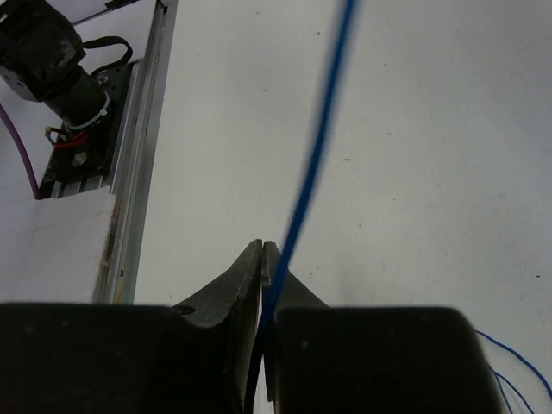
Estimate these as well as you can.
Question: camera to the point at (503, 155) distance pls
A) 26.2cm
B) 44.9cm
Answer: A) 26.2cm

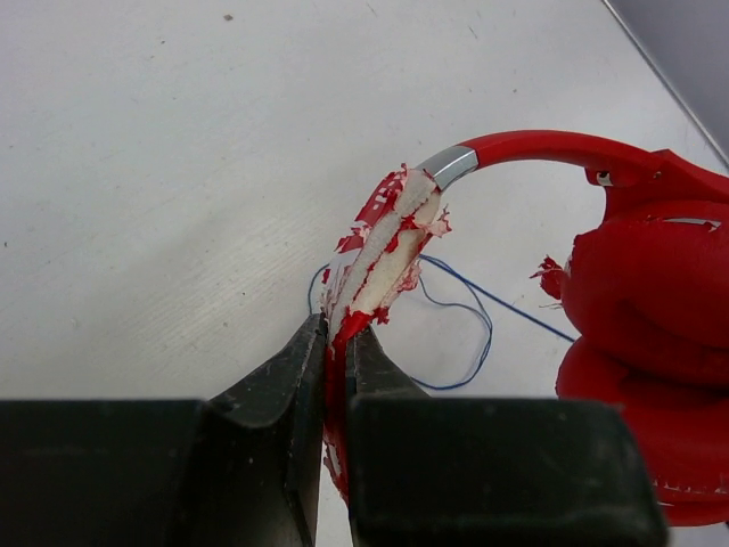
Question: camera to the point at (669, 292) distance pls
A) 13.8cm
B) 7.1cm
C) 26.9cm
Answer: A) 13.8cm

